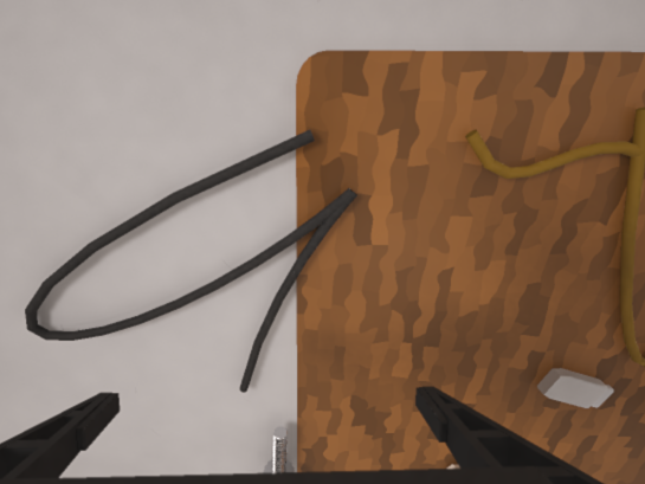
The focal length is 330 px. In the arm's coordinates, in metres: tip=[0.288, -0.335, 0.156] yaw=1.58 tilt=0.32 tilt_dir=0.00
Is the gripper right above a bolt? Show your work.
Bolt: pixel (279, 453)
Where the gripper would land: (278, 273)
Gap right in the picture ~ -0.002 m
Gap up in the picture ~ -0.135 m
Picture right, in the arm's axes = (cos(yaw), sin(yaw)) = (cos(1.58), sin(1.58)) = (-0.009, 1.000)
Picture up, in the arm's axes = (-sin(yaw), cos(yaw)) = (-1.000, -0.009)
Move = gap right * picture right + gap up * picture up = -0.002 * (-0.009, 1.000) + (-0.135) * (-1.000, -0.009) = (0.135, -0.001) m
Goal = tip + move = (0.288, -0.335) + (0.135, -0.001) = (0.423, -0.336) m
Length of the move = sqrt(0.135**2 + (-0.001)**2) = 0.135 m
Lined up (within 0.02 m)? 0.135 >= 0.02, so no
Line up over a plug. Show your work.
Plug: pixel (574, 388)
Where the gripper would land: (278, 273)
Gap right in the picture ~ 0.194 m
Gap up in the picture ~ -0.084 m
Picture right, in the arm's axes = (cos(yaw), sin(yaw)) = (cos(1.58), sin(1.58)) = (-0.009, 1.000)
Picture up, in the arm's axes = (-sin(yaw), cos(yaw)) = (-1.000, -0.009)
Move = gap right * picture right + gap up * picture up = 0.194 * (-0.009, 1.000) + (-0.084) * (-1.000, -0.009) = (0.082, 0.195) m
Goal = tip + move = (0.288, -0.335) + (0.082, 0.195) = (0.370, -0.140) m
Length of the move = sqrt(0.082**2 + 0.195**2) = 0.212 m
Lined up already (within 0.02 m)? 0.212 >= 0.02, so no
